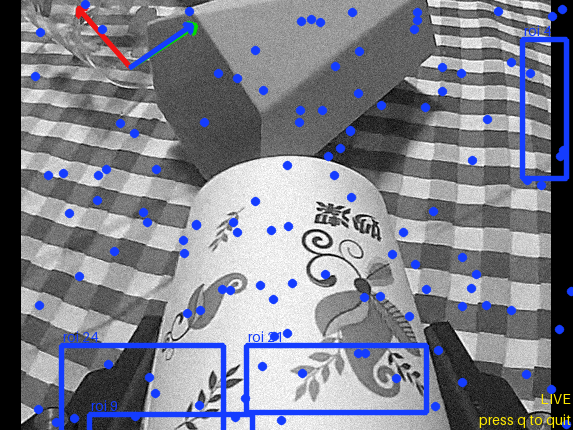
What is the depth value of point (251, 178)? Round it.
Its depth is about 10 cm.
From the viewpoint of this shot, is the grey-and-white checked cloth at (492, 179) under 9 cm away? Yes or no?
No
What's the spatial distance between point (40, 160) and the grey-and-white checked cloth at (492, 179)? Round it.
About 18 cm, straight-line.
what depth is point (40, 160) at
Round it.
Close to 18 cm.
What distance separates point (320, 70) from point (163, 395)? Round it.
It comes to 10 cm.
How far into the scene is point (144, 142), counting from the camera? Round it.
Approximately 19 cm.
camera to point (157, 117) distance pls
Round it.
Around 19 cm.
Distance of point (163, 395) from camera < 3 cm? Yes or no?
No
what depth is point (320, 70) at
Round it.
The depth is 13 cm.
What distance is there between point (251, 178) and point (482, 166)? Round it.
They're about 10 cm apart.
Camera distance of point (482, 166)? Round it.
I'd say 17 cm.
